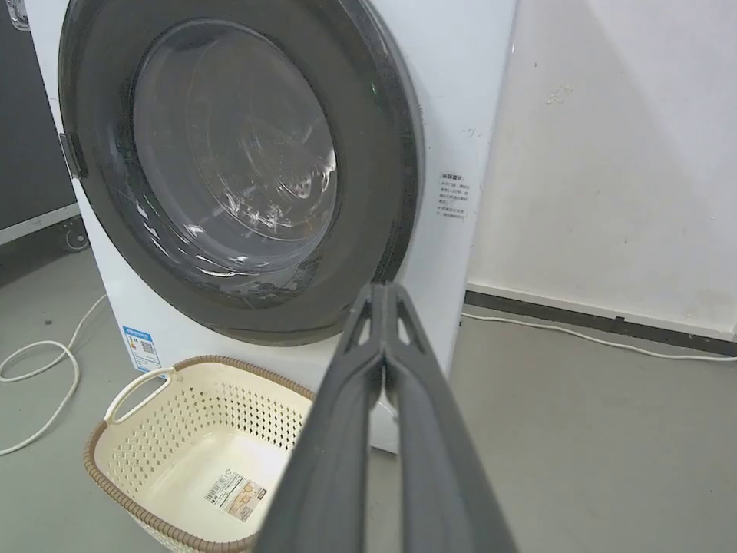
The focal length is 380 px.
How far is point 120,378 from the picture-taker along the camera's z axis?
0.78 metres

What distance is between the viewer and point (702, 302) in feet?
2.79

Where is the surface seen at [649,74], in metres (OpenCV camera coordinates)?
(0.549, -0.395, 0.700)

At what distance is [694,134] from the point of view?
71.9 centimetres

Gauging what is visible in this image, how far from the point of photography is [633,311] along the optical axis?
2.969 ft

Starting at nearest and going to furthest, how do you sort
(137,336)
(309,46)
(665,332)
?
(309,46), (137,336), (665,332)

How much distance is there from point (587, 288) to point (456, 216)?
69.2 cm

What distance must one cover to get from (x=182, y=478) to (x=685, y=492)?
82.5 centimetres

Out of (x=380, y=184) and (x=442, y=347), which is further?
(x=442, y=347)

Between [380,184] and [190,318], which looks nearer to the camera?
[380,184]

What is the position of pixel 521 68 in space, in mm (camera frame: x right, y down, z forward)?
(319, -433, 764)

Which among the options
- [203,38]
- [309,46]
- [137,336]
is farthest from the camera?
[137,336]

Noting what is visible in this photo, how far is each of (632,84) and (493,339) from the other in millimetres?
621

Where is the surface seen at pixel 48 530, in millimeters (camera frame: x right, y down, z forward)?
(-460, 365, 520)

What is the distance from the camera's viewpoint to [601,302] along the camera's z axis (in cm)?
92.0

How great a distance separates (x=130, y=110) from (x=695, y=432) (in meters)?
1.10

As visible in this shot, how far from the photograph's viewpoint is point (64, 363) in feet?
2.67

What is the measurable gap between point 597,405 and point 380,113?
29.18 inches

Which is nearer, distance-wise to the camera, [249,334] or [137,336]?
[249,334]

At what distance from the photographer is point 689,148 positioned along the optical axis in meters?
0.73

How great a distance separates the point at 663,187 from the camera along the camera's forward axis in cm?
77.5

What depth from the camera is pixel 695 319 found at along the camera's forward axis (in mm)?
873

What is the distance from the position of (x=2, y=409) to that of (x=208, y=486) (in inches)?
18.61
